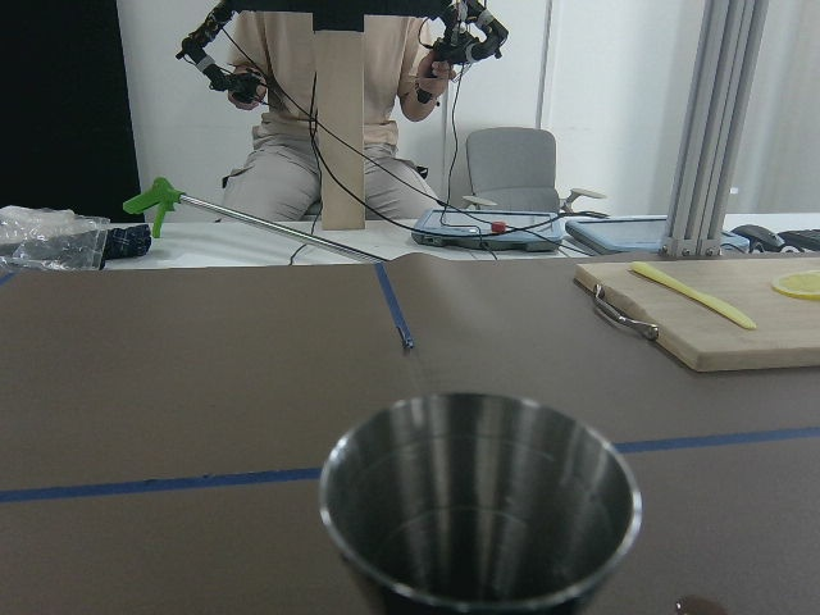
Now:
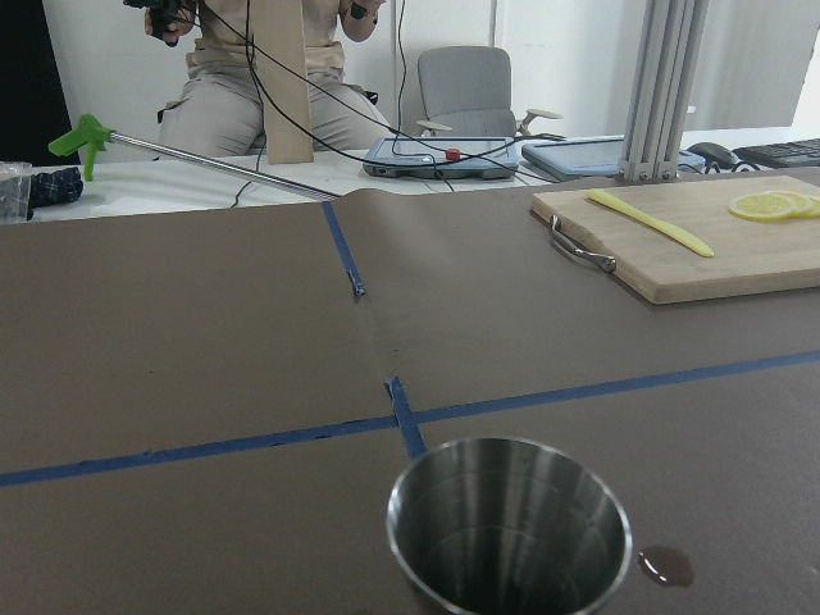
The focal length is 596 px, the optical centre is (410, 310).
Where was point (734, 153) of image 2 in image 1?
[779, 236]
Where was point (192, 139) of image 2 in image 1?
[253, 203]
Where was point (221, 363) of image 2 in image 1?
[277, 401]
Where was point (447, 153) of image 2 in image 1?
[493, 225]
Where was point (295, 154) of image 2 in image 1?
[348, 221]
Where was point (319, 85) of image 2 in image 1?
[374, 159]
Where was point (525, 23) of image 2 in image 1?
[572, 109]
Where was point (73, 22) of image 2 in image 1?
[152, 96]
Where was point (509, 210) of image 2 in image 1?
[553, 278]
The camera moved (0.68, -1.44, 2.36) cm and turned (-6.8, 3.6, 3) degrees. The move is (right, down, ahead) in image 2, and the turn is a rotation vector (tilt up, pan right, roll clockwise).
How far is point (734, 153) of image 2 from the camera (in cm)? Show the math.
Match in image 1: (779, 236)
Lens distortion: small
Without the rotation = (779, 236) rotated by (6.8, -3.6, -3) degrees = (731, 149)
Shift in y = 149 - 153 = -4 px, too small to triangulate
Depth ≈ 129.0 cm
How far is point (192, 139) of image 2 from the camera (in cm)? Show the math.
Match in image 1: (253, 203)
Lens distortion: small
Without the rotation = (253, 203) rotated by (6.8, -3.6, -3) degrees = (199, 135)
Shift in x = 199 - 192 = 7 px, too small to triangulate
Depth ≈ 139.4 cm
